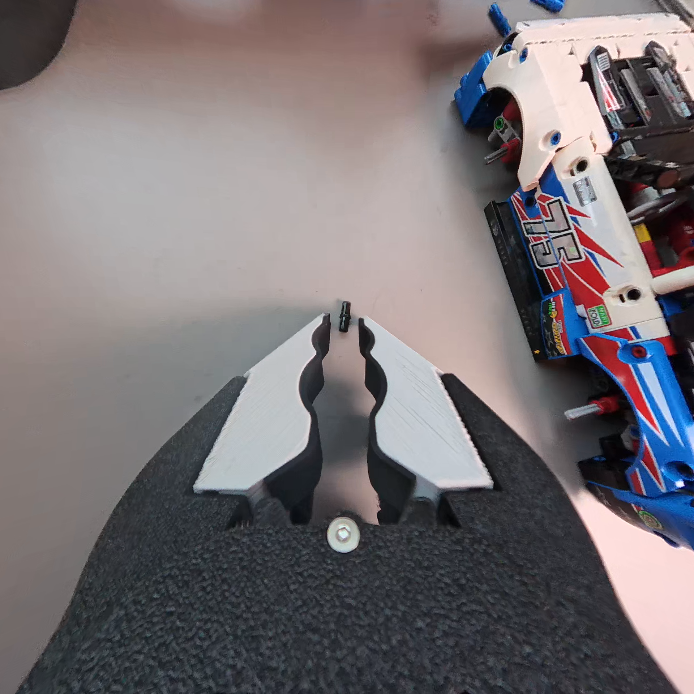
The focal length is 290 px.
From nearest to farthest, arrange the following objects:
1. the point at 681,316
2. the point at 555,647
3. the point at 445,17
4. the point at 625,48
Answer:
the point at 555,647 → the point at 681,316 → the point at 625,48 → the point at 445,17

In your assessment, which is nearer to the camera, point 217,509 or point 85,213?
point 217,509

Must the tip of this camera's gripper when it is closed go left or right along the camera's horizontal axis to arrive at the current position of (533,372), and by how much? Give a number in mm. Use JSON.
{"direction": "right", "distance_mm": 104}

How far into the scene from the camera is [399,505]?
72 mm

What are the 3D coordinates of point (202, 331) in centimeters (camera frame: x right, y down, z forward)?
(-7.3, -0.8, 14.8)

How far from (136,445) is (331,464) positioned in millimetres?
91

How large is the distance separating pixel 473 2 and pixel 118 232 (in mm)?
285

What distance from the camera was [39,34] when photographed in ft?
0.522

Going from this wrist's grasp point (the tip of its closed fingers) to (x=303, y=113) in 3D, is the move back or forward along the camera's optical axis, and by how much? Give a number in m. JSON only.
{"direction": "forward", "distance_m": 0.024}

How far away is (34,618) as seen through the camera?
11.9 centimetres

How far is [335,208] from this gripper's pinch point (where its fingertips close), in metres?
0.068

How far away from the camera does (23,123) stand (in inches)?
6.17

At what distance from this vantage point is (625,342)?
0.405 feet

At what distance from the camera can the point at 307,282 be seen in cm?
15.8

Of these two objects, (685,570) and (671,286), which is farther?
(685,570)

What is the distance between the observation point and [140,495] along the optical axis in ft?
0.201

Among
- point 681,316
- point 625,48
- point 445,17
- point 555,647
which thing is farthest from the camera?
point 445,17

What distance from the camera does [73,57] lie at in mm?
167

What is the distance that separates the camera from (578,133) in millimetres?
135

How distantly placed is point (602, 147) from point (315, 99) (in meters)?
0.156

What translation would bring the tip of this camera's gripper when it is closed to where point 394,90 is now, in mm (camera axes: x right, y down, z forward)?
(30, -150, 34)

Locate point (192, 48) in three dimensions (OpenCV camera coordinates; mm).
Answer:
(-94, -180, 176)

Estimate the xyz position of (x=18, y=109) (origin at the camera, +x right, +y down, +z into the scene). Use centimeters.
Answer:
(-17.8, -12.8, 15.7)

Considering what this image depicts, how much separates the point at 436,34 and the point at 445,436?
26.9 cm

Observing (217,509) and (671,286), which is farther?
(671,286)

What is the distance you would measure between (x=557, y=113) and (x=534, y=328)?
0.102m

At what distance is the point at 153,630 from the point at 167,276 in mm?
149
